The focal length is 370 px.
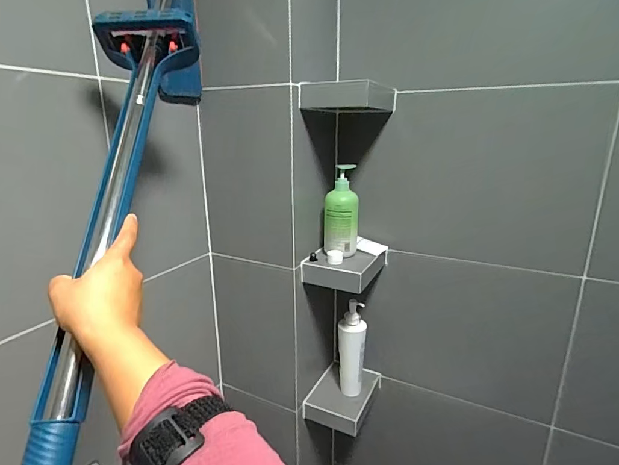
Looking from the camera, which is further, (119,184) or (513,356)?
(513,356)

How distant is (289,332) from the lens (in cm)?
91.3

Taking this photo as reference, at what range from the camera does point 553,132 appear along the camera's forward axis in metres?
0.930

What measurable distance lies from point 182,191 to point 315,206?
330 mm

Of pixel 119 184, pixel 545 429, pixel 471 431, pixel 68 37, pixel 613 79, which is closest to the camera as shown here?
pixel 119 184

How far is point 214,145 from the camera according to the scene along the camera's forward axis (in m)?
0.897

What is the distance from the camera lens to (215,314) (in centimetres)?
101.6

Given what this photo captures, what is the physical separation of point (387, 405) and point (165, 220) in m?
0.935

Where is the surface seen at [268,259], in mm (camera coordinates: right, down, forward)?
(-99, 67, 894)

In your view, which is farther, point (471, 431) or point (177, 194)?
point (471, 431)

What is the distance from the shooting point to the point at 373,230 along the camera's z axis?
1377 mm

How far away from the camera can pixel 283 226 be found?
846 millimetres

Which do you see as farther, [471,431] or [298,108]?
[471,431]

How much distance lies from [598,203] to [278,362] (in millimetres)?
823

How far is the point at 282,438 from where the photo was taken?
1.046 metres

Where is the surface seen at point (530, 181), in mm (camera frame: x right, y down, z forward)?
(640, -148, 1067)

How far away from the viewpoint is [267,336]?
964mm

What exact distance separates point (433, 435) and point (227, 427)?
115.6cm

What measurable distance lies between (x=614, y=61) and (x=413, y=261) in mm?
624

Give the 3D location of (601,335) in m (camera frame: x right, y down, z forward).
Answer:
(0.711, 0.250, 0.896)

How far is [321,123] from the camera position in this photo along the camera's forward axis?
997mm

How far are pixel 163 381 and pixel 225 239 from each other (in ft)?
2.306

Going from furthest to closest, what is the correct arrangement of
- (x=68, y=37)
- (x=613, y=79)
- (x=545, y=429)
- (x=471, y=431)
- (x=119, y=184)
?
1. (x=471, y=431)
2. (x=545, y=429)
3. (x=613, y=79)
4. (x=68, y=37)
5. (x=119, y=184)
